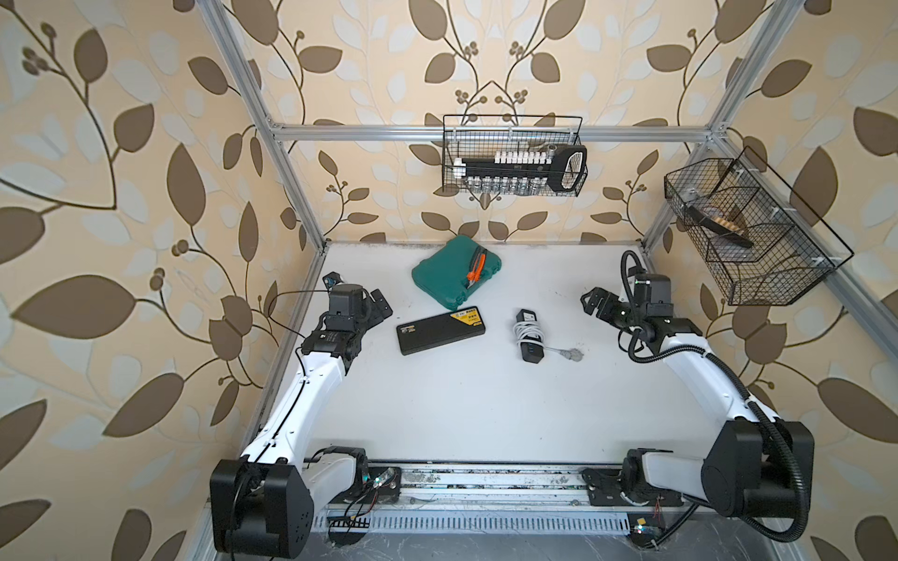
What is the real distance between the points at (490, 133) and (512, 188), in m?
0.166
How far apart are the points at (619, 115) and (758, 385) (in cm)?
74.1
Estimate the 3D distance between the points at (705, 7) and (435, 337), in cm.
98.2
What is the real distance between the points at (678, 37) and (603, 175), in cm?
36.1
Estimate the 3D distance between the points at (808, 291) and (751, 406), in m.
0.376
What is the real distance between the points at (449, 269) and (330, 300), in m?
0.517
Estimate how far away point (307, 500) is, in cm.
43.9
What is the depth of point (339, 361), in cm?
55.0
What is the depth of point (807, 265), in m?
0.650
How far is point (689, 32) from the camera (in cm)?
76.8
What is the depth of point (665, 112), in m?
0.893
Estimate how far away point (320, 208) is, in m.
1.154
